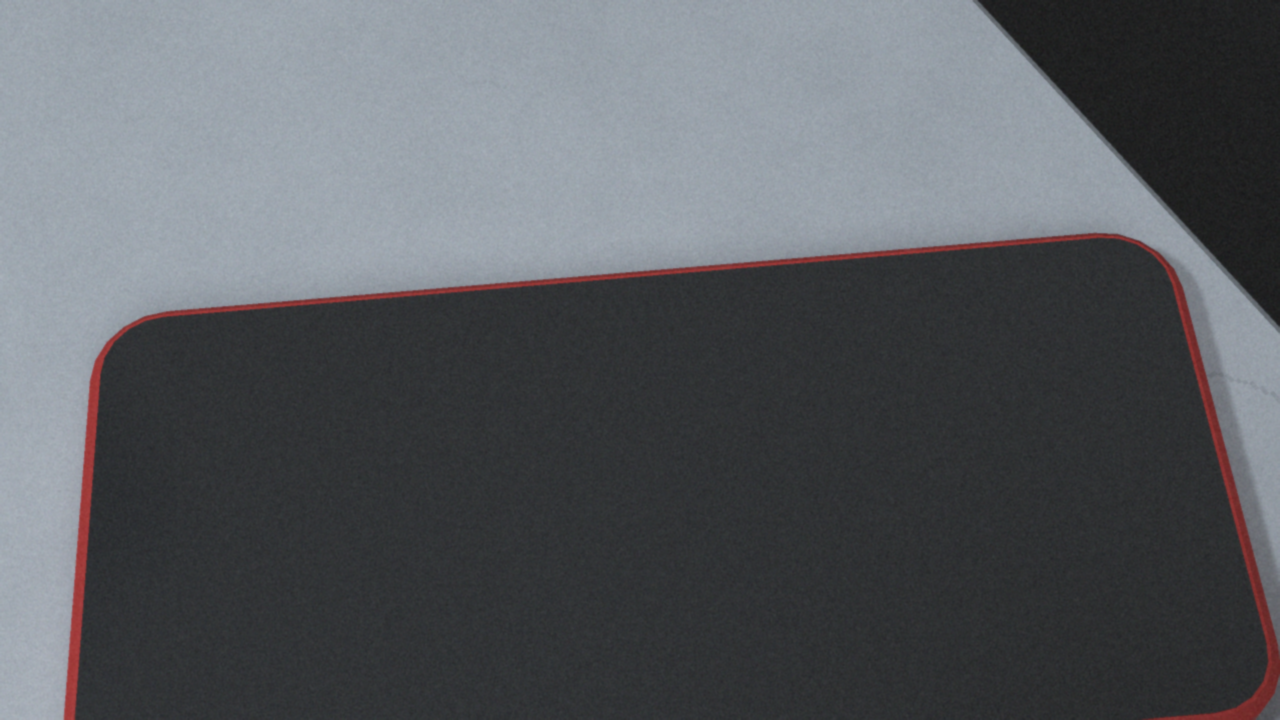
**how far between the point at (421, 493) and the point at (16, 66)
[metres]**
Roughly 0.111m.

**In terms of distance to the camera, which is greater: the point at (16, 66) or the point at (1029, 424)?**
The point at (16, 66).

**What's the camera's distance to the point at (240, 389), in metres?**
Roughly 0.266m.

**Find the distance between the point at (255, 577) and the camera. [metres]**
Roughly 0.252m.

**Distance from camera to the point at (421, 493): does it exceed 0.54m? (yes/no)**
No.

